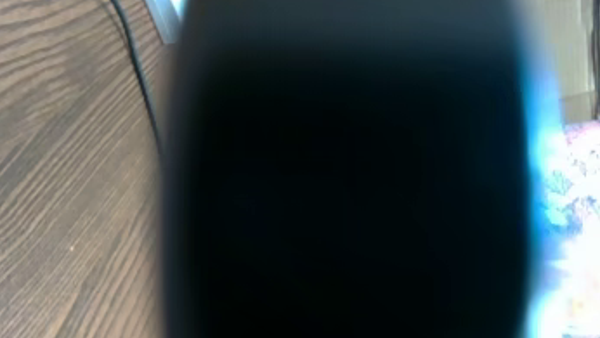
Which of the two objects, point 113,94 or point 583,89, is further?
point 583,89

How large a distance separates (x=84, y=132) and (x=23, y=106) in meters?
0.051

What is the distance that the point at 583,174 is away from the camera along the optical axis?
3.125 feet

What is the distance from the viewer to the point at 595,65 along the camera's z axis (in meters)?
0.850

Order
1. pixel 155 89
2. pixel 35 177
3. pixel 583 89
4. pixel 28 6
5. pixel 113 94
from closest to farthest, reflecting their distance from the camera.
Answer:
pixel 35 177 < pixel 28 6 < pixel 113 94 < pixel 155 89 < pixel 583 89

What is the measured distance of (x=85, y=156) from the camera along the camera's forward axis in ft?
1.242

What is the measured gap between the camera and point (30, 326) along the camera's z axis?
0.307m

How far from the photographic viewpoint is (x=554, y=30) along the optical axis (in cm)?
83.6

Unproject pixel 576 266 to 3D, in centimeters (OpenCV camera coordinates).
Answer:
(53.6, 18.8, 105.5)

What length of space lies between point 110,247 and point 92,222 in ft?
0.074

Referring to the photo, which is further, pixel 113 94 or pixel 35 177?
pixel 113 94

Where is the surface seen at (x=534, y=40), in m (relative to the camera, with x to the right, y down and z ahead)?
(0.353, -0.192, 0.848)

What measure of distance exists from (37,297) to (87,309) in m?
0.041

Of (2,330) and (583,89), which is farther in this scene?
(583,89)

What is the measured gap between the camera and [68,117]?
370mm

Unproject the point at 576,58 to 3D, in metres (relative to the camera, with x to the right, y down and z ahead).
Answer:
(0.420, -0.168, 0.850)

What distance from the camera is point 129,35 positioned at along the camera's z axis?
1.482 ft

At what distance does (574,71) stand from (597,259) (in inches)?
15.48

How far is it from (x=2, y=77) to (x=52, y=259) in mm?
106

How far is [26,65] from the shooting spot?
34.4 cm

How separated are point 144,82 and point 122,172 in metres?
0.086

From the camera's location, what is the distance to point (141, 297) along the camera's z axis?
404 millimetres

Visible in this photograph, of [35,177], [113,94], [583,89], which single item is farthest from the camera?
[583,89]
